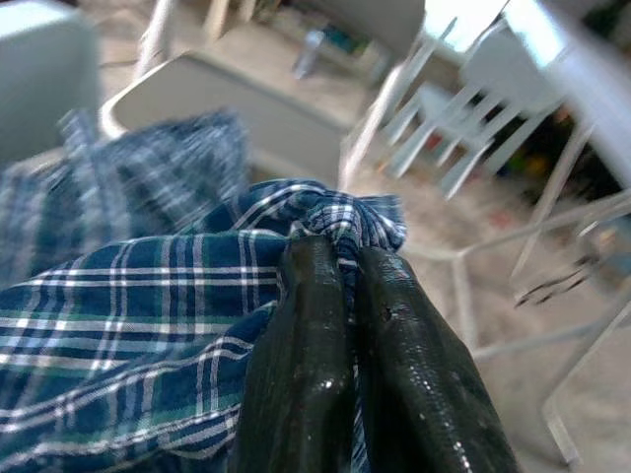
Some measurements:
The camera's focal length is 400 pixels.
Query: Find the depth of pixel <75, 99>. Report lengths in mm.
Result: 300 millimetres, roughly.
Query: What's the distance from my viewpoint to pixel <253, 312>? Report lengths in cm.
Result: Maybe 10.5 centimetres.
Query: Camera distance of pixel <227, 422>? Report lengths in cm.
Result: 8.8 centimetres.
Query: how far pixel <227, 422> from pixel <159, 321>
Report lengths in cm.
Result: roughly 4.1 centimetres
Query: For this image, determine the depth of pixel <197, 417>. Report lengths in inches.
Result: The camera is 3.6 inches from pixel <197, 417>.
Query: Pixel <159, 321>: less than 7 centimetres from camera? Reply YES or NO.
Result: NO
